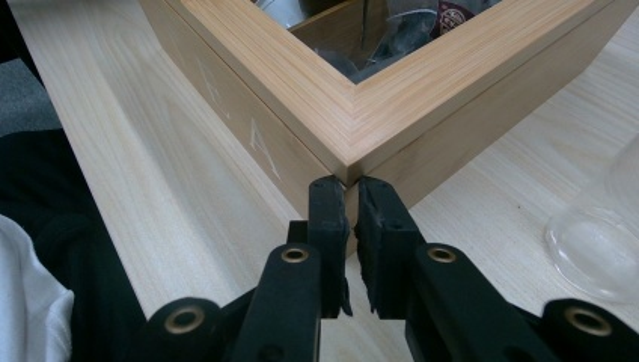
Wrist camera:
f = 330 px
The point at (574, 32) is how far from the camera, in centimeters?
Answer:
14.4
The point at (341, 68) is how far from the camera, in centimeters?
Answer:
16.8
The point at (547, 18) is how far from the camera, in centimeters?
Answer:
12.0
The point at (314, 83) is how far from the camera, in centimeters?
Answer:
9.8
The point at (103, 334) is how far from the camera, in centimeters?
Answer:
18.8
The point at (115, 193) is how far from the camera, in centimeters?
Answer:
19.5
